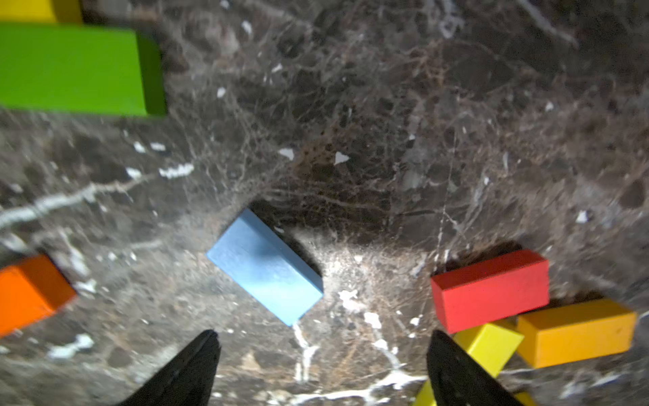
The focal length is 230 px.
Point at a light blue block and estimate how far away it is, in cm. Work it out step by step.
Location: (251, 254)
Endpoints: (225, 231), (311, 307)
Apparent size = sqrt((311 - 225)**2 + (307 - 231)**2) = 115 px
Real size ~ 5.9 cm
Distance = focal length * real size / apparent size = 230 * 5.9 / 115 = 11.8 cm
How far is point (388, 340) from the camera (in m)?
0.155
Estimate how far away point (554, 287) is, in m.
0.150
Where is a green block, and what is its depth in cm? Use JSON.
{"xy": [68, 68], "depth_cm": 9.2}
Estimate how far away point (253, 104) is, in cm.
11.2
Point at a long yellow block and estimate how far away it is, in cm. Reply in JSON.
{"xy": [586, 330], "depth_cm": 14.1}
